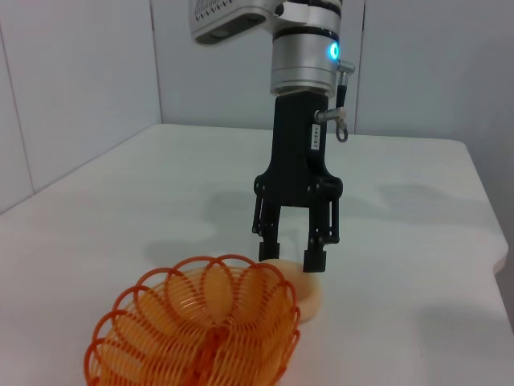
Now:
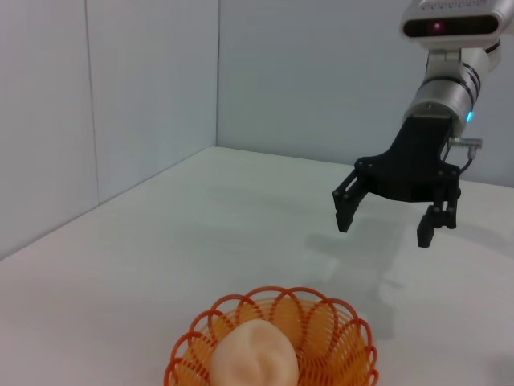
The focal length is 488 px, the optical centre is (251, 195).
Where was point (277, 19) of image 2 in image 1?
out of view
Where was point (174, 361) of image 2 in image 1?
[96, 342]
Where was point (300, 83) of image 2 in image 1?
[238, 51]
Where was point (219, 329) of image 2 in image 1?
[146, 304]
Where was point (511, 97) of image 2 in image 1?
[444, 49]
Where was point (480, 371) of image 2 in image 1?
[407, 319]
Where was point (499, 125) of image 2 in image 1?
[435, 79]
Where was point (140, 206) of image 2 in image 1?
[77, 190]
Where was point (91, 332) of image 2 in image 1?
[20, 321]
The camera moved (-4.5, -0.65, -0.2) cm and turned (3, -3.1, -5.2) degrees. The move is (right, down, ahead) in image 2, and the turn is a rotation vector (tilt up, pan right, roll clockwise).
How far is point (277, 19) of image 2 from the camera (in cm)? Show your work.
In image 1: out of view, so can't triangulate
Depth by eye ≈ 87.4 cm
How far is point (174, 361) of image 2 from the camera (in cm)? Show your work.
In image 1: (96, 342)
Lens distortion: small
Corrected for the turn = (96, 342) rotated by (-3, 3.1, 5.2) degrees = (109, 354)
Parallax in x = 109 - 174 = -65 px
Pixels from centre = 109 - 251 = -142 px
Depth = (focal length * move right - pixels from centre * move ahead) / parallax = (488 * (-4.5) - (-142) * (-0.2)) / (-65) = (-2196 - 28.4) / (-65) = -2224.4 / (-65) = 34.2 cm
